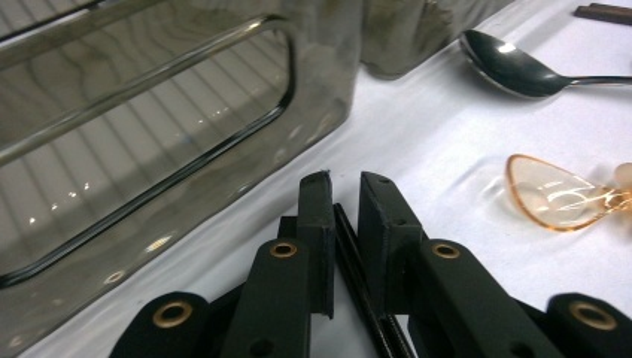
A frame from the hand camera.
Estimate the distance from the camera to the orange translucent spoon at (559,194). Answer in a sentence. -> Seen from the camera, the orange translucent spoon at (559,194) lies at a depth of 11.6 centimetres.
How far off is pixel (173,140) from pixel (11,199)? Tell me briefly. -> Going straight from pixel (11,199) to pixel (173,140) covers 5.9 centimetres.
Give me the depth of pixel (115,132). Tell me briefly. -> The z-distance from the camera to pixel (115,132) is 13.0 centimetres.
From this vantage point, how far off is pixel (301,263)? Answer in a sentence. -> Relative to the camera, pixel (301,263) sits at a depth of 6.3 centimetres.
